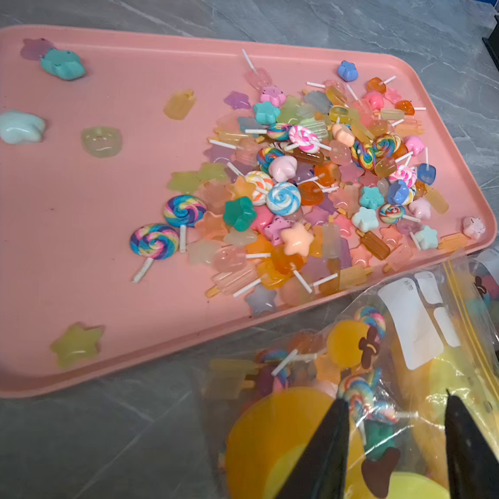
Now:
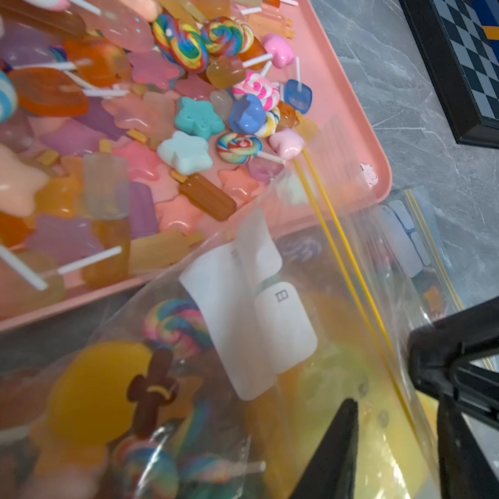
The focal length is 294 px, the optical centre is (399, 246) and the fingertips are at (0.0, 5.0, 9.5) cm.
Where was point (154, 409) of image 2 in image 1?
[369, 356]
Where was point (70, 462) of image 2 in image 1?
[327, 379]
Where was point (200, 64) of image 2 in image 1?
[372, 165]
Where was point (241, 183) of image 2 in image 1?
[393, 235]
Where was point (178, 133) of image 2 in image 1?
[361, 208]
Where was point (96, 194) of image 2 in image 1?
[326, 245]
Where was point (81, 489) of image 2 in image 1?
[330, 394]
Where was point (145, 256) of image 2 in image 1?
[346, 279]
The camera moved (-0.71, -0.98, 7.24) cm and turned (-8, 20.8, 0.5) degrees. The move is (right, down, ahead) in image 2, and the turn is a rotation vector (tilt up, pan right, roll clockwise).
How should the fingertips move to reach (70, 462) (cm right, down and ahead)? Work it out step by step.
In image 1: (327, 379)
Lens distortion: small
Corrected for the turn = (327, 379) rotated by (8, -20.8, -0.5) degrees = (206, 351)
Shift in x = 206 - 70 = 136 px
Pixels from centre = 206 - 399 = -193 px
Depth = (focal length · move right - pixels from centre · move ahead) / shift = (294 · (-0.71) - (-193) · 7.24) / 136 = (-208.74 - (-1397.32)) / 136 = 1188.58 / 136 = 8.7 cm
Right of the camera ≈ -9.7 cm
Down from the camera ≈ 6.0 cm
Offset = (right, down, depth) - fingertips = (-9.7, 6.0, 8.7) - (0.0, 5.0, 9.5) = (-9.7, 1.0, -0.8) cm
Between the fingers? no
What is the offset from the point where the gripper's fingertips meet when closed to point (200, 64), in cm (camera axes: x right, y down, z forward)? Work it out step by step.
In image 1: (372, 165)
Lens distortion: small
Corrected for the turn = (372, 165) rotated by (8, -20.8, -0.5) degrees = (249, 107)
Shift in x = 249 - 200 = 49 px
Pixels from centre = 249 - 399 = -150 px
Depth = (focal length · move right - pixels from centre · move ahead) / shift = (294 · (-0.71) - (-150) · 7.24) / 49 = (-208.74 - (-1086)) / 49 = 877.26 / 49 = 17.9 cm
Right of the camera ≈ -12.1 cm
Down from the camera ≈ -10.3 cm
Offset = (right, down, depth) - fingertips = (-12.1, -10.3, 17.9) - (0.0, 5.0, 9.5) = (-12.1, -15.3, 8.4) cm
Between the fingers? no
